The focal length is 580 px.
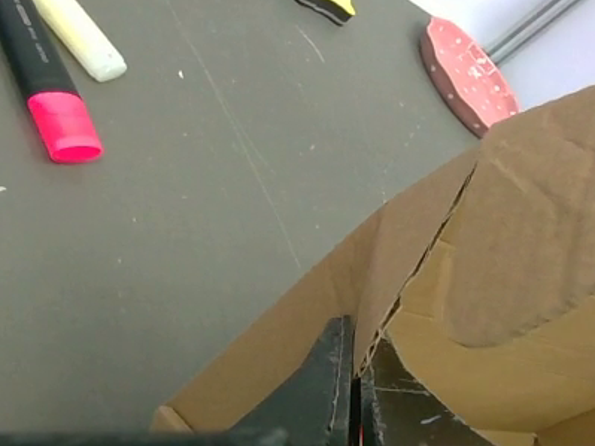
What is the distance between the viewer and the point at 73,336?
26.2 centimetres

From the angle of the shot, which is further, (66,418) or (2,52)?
(2,52)

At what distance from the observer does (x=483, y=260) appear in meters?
0.101

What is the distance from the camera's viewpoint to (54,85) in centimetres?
30.7

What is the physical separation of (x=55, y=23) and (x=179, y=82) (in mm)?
81

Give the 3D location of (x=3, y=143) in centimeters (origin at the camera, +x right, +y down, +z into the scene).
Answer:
(-13.8, -3.7, 29.1)

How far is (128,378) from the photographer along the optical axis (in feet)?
0.879

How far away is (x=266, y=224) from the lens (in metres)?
0.380

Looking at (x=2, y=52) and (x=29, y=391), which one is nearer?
(x=29, y=391)

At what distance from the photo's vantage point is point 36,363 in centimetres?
24.7

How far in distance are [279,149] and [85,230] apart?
0.172 meters

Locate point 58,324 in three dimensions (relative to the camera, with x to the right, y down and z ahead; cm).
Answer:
(-10.3, 4.4, 26.1)

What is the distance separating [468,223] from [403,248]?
0.018 metres

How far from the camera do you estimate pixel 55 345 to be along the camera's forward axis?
25.5 centimetres

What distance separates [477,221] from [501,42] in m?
0.937

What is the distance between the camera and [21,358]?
24.4cm

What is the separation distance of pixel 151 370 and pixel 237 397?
5.01 inches

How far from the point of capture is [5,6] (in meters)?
0.320

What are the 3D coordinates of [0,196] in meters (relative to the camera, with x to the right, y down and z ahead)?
(-0.133, -0.012, 0.276)

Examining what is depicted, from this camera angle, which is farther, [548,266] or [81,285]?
[81,285]

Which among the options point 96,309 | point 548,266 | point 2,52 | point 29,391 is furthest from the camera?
point 2,52

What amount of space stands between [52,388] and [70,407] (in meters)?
0.011

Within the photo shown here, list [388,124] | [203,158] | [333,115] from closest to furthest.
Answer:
[203,158], [333,115], [388,124]
